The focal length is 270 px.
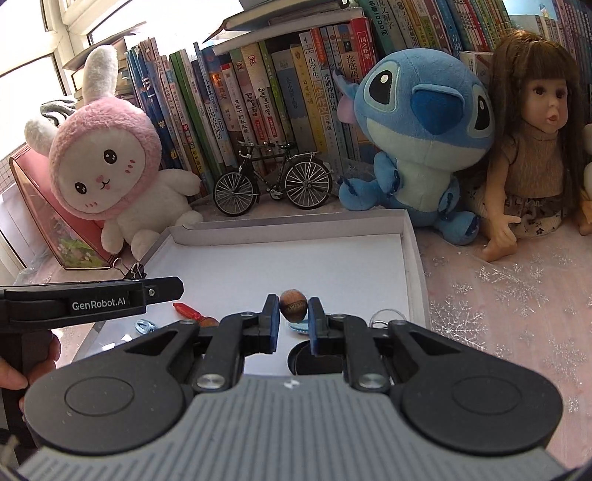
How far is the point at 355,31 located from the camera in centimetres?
25.1

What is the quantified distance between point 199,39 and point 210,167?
0.207 metres

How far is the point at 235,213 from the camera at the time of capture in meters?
0.402

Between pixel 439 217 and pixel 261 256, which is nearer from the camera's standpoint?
pixel 439 217

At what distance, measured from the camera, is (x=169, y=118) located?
1.188ft

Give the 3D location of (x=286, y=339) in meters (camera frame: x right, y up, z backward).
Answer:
(-0.005, -0.084, -0.213)

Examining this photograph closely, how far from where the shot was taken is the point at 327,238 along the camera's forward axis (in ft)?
0.975

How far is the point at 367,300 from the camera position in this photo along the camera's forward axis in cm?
22.4

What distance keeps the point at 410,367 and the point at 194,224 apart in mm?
333

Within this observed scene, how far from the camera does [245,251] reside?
318mm

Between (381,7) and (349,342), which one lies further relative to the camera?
(381,7)

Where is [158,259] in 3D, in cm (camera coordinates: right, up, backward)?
(-17.2, -3.1, -32.4)

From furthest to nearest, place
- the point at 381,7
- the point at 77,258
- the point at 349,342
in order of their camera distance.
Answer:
the point at 77,258 → the point at 381,7 → the point at 349,342

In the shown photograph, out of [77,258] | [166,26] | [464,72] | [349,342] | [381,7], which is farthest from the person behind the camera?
[77,258]

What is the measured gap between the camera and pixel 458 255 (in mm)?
234

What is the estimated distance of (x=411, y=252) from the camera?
8.70 inches

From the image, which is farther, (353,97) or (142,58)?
(142,58)

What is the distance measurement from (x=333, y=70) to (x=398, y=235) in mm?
227

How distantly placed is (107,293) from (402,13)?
0.439m

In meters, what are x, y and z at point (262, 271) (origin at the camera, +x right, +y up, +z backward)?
(-0.031, -0.037, -0.284)

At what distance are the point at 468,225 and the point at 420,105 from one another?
0.126m

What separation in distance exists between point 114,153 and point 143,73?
149 mm

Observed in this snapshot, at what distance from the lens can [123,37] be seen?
0.300m
